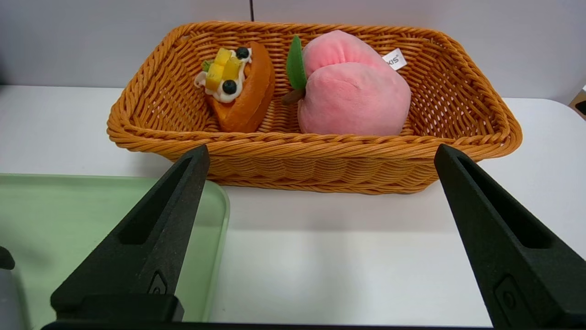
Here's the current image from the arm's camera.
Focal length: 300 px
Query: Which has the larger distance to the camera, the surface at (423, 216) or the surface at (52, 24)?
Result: surface at (52, 24)
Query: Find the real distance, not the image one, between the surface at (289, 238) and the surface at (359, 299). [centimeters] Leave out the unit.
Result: 7.2
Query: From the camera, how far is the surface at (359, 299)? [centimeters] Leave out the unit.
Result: 21.2
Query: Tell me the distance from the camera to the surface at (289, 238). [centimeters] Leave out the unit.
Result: 24.7
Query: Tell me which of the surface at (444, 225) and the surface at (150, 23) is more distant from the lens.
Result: surface at (150, 23)
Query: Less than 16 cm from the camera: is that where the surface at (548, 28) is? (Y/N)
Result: N
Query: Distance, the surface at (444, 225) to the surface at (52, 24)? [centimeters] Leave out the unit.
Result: 46.2
